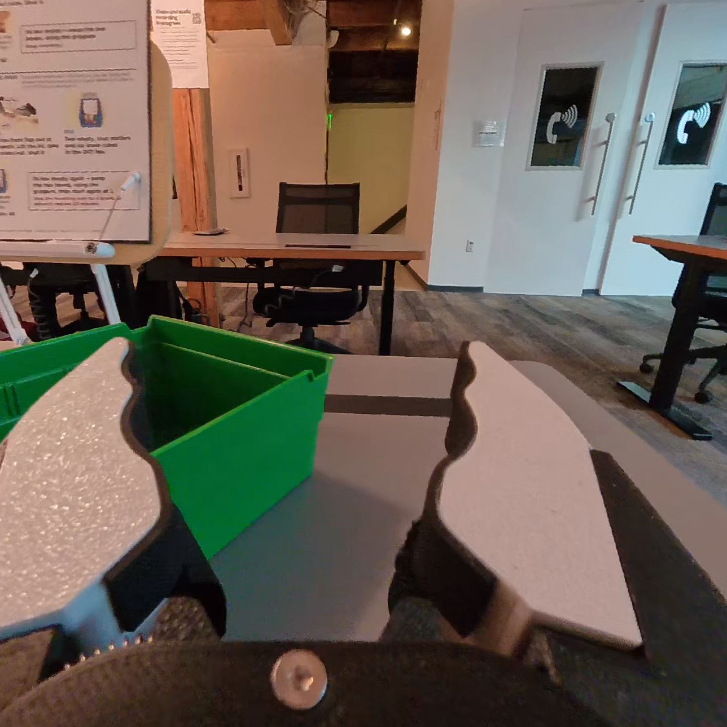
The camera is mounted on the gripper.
1. Let me know the depth of the point at (x=185, y=412). Report lengths in centimetres.
42.7 cm
2. Compute the depth difference, the point at (x=173, y=371) minus the point at (x=327, y=673). Report lengths in centimetres.
37.1 cm
3. Where along the depth axis is the point at (x=639, y=318), counting from the camera (centimetres)?
408.3 cm
4. Looking at this photo, is the point at (x=726, y=394) farther from the camera than the point at (x=161, y=319)?
Yes
5. In three-dimensional space, how far apart are the point at (x=726, y=394) and the point at (x=483, y=100) (centimetres)?
309.4 cm
